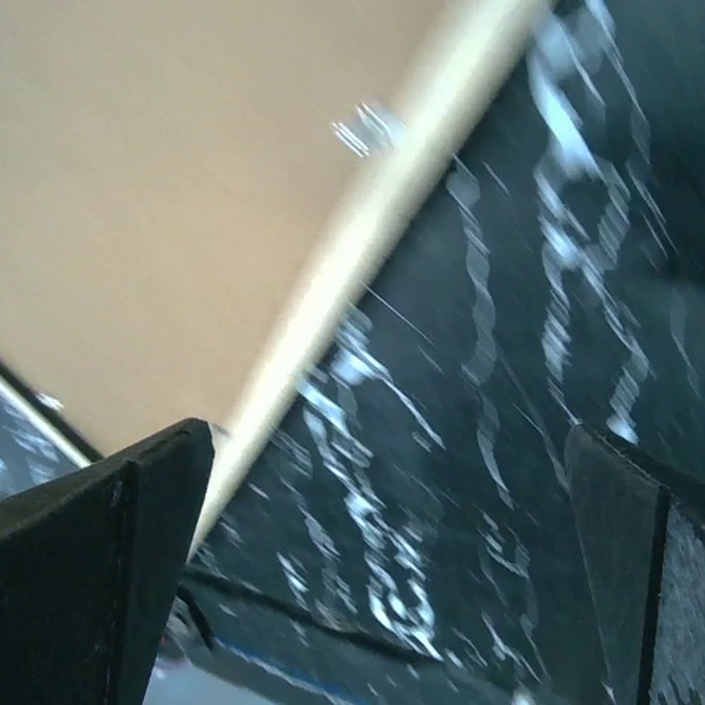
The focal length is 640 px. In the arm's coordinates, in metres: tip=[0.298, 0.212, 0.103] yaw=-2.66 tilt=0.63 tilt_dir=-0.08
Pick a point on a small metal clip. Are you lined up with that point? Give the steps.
Small metal clip: pixel (372, 131)
Going straight down, the gripper lands at: (525, 295)
Error right in the image: about -0.051 m
Error up in the image: about 0.049 m
Image right, in the arm's axes = (cos(yaw), sin(yaw)) = (cos(-2.66), sin(-2.66)) = (-0.886, -0.463)
Image up, in the arm's axes = (-sin(yaw), cos(yaw)) = (0.463, -0.886)
Move = error right * image right + error up * image up = -0.051 * (-0.886, -0.463) + 0.049 * (0.463, -0.886) = (0.068, -0.020) m
New position = tip + move = (0.298, 0.212) + (0.068, -0.020) = (0.366, 0.192) m
Length of the move = sqrt(0.068^2 + (-0.020)^2) = 0.071 m
Lined up (within 0.02 m)? 0.071 >= 0.02, so no
